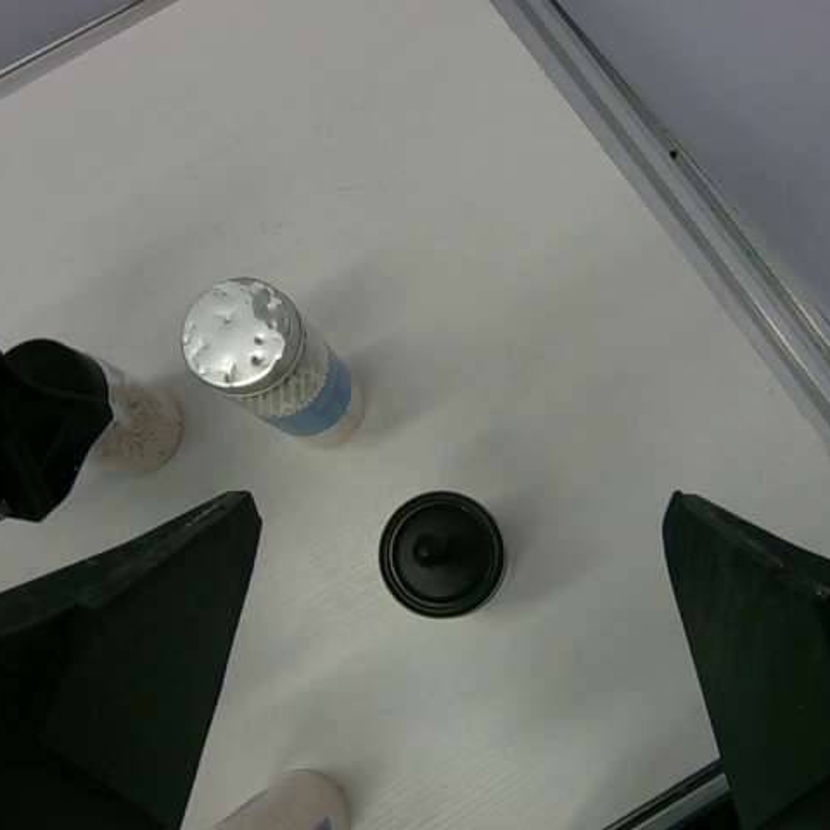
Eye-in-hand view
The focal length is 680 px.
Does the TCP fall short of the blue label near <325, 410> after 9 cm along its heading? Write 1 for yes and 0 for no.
1
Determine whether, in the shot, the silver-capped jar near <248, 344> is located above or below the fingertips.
Above.
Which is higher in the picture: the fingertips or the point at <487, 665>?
The fingertips.
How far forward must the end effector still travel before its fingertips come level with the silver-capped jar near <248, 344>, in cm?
15.2 cm.
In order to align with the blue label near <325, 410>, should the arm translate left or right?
Left.
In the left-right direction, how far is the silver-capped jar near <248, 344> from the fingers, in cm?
Left 9.9 cm.
